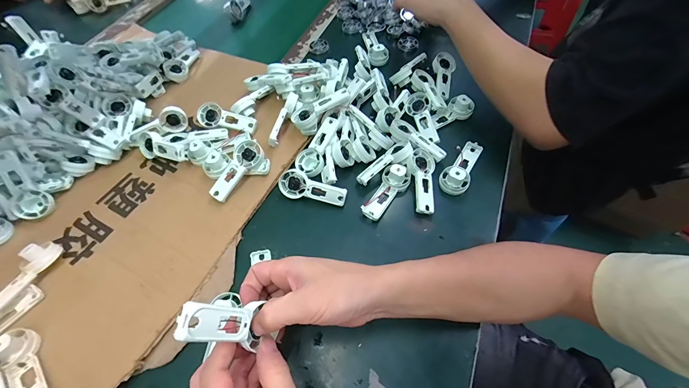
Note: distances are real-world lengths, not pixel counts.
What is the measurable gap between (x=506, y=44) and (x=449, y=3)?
0.12 m

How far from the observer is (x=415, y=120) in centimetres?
46.8

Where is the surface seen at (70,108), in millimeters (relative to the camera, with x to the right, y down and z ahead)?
(-401, -126, 435)

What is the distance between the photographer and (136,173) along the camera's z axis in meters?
0.45

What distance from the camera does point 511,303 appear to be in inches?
11.70

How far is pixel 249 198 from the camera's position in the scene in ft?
1.36

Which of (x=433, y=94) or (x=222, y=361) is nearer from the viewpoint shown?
(x=222, y=361)

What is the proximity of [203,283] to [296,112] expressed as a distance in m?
0.27

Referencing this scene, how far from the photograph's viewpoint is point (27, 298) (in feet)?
1.12

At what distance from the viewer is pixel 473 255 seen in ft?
0.99

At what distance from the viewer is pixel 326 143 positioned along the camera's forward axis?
43.3 centimetres

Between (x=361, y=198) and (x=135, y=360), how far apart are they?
31.5 centimetres

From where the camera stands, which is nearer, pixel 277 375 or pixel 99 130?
pixel 277 375

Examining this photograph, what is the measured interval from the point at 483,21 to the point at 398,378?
19.04 inches

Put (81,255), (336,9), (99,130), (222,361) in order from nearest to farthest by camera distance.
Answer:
(222,361) → (81,255) → (99,130) → (336,9)

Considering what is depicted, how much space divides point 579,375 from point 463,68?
1.583 feet

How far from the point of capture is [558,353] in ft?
1.53

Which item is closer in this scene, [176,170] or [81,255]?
[81,255]

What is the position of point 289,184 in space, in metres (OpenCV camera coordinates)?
(-0.077, -0.013, 0.413)

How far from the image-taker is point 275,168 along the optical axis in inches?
17.20

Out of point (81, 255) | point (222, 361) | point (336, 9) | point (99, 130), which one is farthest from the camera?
point (336, 9)

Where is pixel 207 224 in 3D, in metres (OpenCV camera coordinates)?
(-0.181, 0.040, 0.394)

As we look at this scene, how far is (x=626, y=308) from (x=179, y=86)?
0.70 metres
